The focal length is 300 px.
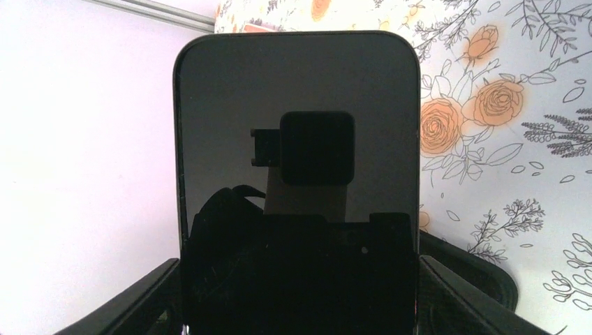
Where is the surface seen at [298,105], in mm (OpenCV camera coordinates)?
(0, -18, 86)

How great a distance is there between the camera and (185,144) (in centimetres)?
8.8

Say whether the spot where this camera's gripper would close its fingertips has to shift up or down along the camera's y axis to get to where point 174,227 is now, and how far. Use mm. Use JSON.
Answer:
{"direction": "down", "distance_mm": 104}

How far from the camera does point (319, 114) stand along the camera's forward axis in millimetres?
86

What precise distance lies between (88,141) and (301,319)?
73.5 centimetres

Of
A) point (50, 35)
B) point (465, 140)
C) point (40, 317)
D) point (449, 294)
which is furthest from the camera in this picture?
point (50, 35)

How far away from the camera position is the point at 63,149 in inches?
24.73

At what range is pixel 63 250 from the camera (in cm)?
61.2

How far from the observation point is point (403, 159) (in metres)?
0.087

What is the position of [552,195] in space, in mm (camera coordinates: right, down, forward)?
(127, 13, 147)

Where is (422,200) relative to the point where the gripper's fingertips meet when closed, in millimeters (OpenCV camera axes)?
(87, -12, 117)

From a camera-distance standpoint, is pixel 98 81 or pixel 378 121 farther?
pixel 98 81

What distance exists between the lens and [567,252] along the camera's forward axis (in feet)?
0.465

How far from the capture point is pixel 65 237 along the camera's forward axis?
616 mm

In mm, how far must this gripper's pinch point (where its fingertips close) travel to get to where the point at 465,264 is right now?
128

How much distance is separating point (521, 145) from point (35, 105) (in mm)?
810

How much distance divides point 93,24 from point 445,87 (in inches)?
31.11

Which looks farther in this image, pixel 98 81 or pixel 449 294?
pixel 98 81

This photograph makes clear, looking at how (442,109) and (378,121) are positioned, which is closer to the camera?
(378,121)

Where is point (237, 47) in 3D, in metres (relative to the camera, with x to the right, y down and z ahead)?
(-0.017, -0.035, 0.086)

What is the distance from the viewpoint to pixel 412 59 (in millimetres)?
86

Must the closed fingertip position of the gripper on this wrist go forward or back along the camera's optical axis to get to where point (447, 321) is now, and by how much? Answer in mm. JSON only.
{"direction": "back", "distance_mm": 20}

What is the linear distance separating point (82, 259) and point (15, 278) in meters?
0.107

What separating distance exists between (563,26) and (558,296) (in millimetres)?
132

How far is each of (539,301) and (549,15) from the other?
0.478 ft

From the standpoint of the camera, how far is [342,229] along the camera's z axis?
88 mm

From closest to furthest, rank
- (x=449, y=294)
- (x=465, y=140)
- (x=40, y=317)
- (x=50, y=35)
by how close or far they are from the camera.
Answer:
(x=449, y=294) → (x=465, y=140) → (x=40, y=317) → (x=50, y=35)
